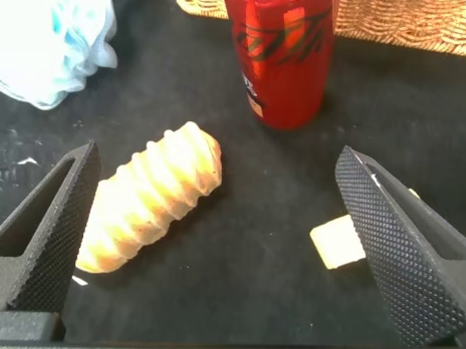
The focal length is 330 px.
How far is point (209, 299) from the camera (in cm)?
23.7
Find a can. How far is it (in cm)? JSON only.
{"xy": [281, 18], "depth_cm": 14.2}
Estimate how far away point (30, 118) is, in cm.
33.6
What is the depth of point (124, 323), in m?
0.252
